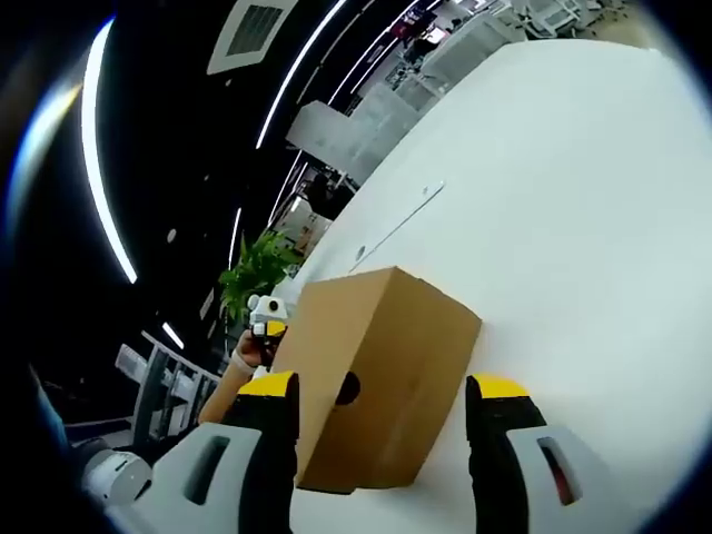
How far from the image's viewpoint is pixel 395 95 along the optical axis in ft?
2.538

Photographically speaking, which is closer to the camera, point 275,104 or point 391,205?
point 391,205

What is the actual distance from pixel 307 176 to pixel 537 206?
6093 millimetres

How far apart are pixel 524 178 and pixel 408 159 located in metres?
0.444

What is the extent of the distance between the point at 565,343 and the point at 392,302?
0.111 meters

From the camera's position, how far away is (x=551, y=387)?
9.5 cm

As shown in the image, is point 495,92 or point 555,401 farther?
point 495,92

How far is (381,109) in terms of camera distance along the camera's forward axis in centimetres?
83.6

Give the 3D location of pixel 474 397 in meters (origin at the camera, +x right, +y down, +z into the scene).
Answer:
(0.046, 0.057, 0.088)

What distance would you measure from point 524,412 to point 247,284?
0.832m

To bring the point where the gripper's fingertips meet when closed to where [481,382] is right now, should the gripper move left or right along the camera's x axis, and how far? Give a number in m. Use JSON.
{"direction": "right", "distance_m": 0.038}

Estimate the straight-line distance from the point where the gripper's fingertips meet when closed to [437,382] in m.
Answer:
0.034

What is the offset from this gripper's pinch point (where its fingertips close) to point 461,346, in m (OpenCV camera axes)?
(0.048, -0.006, 0.015)

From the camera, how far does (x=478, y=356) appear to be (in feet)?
0.512

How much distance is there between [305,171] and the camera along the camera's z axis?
543.3 cm

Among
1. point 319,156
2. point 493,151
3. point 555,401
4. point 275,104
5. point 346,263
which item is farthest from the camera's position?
point 319,156

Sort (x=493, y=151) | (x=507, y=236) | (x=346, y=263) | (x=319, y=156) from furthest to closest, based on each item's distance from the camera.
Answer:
(x=319, y=156)
(x=346, y=263)
(x=493, y=151)
(x=507, y=236)

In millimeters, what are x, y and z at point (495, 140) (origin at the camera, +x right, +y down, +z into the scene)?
(173, -185, 258)

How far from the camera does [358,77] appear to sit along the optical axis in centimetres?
422.1

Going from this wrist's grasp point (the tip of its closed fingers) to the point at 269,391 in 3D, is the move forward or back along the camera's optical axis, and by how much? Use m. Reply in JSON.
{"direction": "back", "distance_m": 0.045}

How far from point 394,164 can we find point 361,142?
1.256 ft

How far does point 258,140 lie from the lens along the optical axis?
144.60 inches

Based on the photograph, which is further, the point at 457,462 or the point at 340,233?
the point at 340,233

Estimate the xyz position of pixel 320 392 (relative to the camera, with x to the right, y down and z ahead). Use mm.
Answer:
(-31, 72, 126)

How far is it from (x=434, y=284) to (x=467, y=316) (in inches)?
4.10

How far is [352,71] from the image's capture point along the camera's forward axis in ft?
13.516

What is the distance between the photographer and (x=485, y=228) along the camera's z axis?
0.703ft
